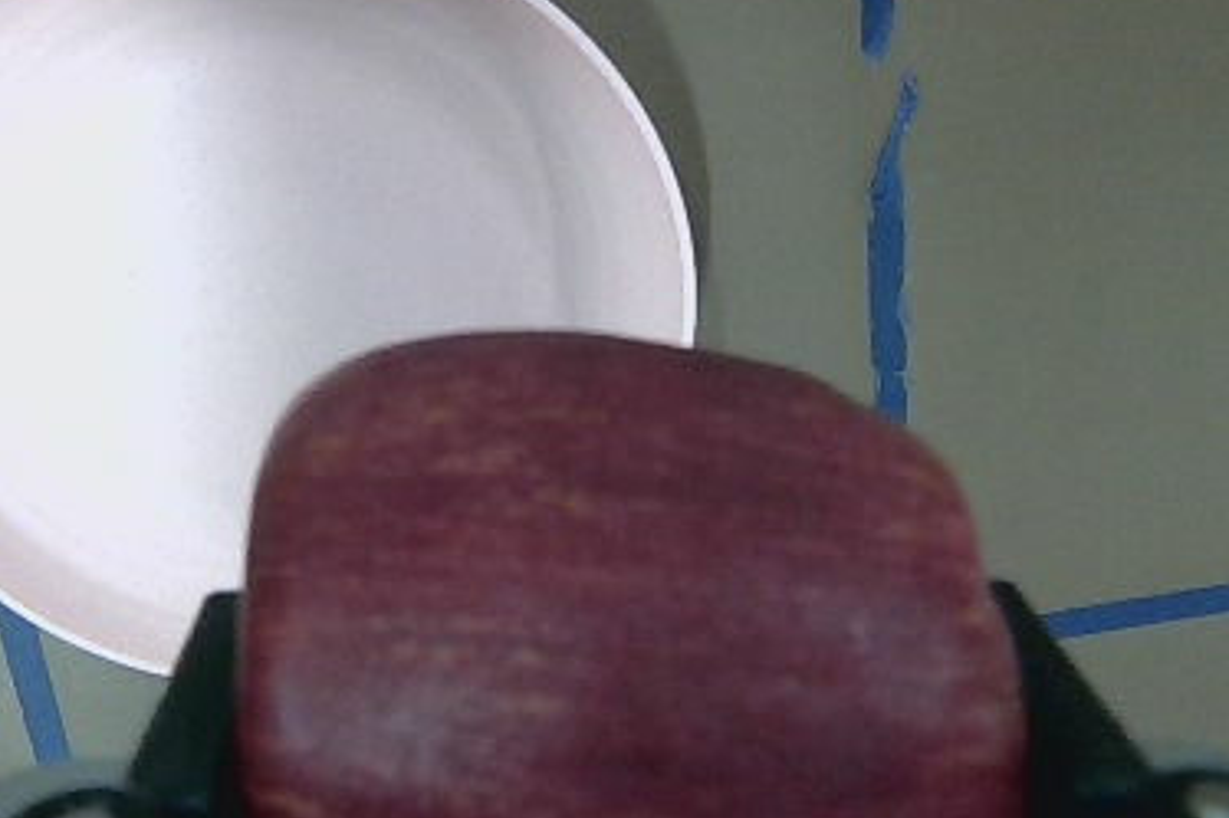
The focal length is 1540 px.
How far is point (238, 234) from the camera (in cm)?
37.1
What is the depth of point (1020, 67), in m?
0.38
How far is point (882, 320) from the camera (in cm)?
39.9
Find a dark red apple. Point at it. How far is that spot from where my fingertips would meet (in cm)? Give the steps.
Where the fingertips would meet: pixel (606, 659), depth ≈ 15.9 cm
Dark red apple: pixel (635, 721), depth ≈ 12.0 cm
Ahead = object depth - fingertip depth = 12.0 - 15.9 = -3.9 cm
Right of the fingertips ≈ -0.1 cm
Down from the fingertips ≈ -0.5 cm
Straight-line distance = sqrt(ahead^2 + right^2 + down^2) = sqrt((-3.9)^2 + (-0.1)^2 + (-0.5)^2) = 3.9 cm
